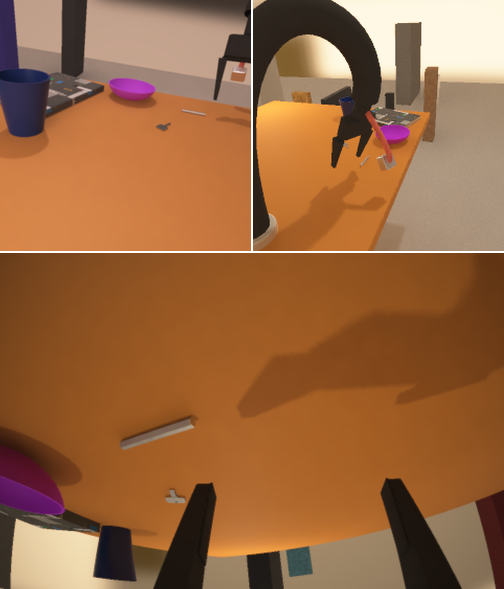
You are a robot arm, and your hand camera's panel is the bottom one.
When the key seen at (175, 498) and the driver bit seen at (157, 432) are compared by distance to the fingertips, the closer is the driver bit.
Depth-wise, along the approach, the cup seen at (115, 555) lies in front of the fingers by 85mm.
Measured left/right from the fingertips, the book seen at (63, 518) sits 321mm left.
